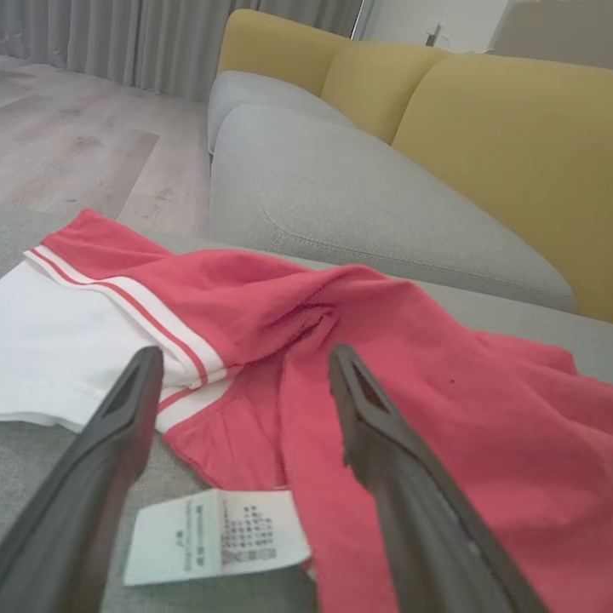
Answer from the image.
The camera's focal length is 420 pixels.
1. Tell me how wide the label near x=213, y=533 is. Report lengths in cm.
2.8 centimeters
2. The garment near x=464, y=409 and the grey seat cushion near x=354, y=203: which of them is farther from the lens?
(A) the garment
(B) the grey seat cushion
(B)
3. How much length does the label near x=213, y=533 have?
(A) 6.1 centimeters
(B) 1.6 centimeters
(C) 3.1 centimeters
(A)
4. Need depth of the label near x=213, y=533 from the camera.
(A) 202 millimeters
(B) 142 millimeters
(B)
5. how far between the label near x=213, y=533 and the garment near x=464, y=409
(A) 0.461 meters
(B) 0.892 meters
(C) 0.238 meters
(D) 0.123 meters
(D)
